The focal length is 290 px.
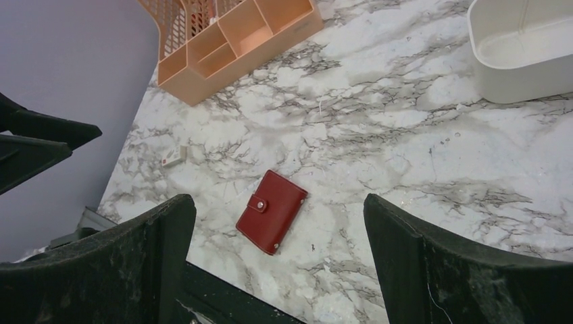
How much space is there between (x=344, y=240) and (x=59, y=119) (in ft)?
1.211

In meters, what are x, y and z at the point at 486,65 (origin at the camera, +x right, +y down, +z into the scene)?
(0.193, -0.096, 0.282)

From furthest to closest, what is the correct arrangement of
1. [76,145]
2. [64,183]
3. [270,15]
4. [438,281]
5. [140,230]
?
[64,183] > [270,15] > [76,145] > [140,230] > [438,281]

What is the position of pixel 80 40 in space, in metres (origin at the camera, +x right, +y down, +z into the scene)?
(-0.485, -0.287, 0.675)

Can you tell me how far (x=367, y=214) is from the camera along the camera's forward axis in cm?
14.1

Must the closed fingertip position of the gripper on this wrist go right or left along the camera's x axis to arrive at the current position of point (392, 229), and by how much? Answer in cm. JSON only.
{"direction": "right", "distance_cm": 4.3}

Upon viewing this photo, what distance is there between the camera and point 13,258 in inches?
24.92

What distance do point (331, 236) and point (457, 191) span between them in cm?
16.2

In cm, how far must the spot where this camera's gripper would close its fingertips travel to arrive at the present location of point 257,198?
30.2

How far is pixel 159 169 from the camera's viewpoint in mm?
630

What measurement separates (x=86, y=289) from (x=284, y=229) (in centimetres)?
35.4

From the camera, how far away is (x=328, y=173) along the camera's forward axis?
42.1 centimetres

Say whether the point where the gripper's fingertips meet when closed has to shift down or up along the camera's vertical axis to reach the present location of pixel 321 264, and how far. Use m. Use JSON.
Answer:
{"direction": "down", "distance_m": 0.114}

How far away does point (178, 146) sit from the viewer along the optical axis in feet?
2.032

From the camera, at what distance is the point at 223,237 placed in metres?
0.482

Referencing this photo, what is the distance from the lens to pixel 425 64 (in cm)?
39.7

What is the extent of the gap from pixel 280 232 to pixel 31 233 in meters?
0.617

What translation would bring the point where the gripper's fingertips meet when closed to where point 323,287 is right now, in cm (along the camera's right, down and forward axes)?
(5.0, 14.0, 22.6)

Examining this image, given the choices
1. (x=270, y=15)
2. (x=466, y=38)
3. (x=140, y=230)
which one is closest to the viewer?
(x=140, y=230)

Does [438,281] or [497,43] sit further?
[497,43]

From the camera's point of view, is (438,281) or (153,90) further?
(153,90)

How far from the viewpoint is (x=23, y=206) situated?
2.080 ft

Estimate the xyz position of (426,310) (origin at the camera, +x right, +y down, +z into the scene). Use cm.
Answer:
(3.9, 4.1, 8.1)

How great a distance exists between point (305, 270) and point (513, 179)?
0.264 m

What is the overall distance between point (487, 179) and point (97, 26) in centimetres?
85.2

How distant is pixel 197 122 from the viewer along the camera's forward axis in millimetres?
611

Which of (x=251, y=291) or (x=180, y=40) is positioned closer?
(x=251, y=291)
